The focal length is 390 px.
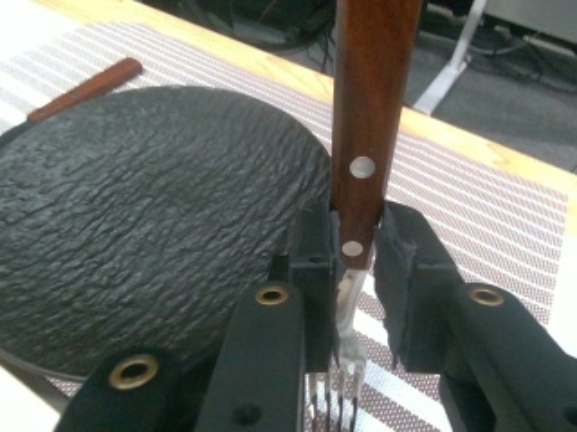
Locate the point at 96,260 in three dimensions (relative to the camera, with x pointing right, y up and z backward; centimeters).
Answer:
(-10.3, -2.4, -21.9)

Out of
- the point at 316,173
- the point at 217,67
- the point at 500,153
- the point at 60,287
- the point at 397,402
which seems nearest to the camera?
the point at 397,402

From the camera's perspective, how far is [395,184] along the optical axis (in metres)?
0.277

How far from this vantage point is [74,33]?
0.378 metres

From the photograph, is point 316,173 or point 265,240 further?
point 316,173

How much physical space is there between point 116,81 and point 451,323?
332 millimetres

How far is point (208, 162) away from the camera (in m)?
0.265

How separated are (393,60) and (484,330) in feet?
0.150

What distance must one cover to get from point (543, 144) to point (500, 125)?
0.158m

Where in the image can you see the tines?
[338, 396]

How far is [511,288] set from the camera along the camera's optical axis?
8.88 inches

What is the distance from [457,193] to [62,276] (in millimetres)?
251

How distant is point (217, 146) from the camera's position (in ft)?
0.890

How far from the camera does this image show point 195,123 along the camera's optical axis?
0.281 meters

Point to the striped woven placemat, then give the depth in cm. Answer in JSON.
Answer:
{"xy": [484, 207], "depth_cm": 26.6}

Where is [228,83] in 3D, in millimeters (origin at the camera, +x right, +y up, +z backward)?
(-52, 115, -343)

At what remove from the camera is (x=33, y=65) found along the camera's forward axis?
34.2 cm

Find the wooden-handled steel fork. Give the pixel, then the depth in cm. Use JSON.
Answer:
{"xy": [366, 135], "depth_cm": 7.2}

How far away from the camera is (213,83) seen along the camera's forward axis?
0.338 m

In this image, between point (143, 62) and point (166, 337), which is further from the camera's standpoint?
point (143, 62)
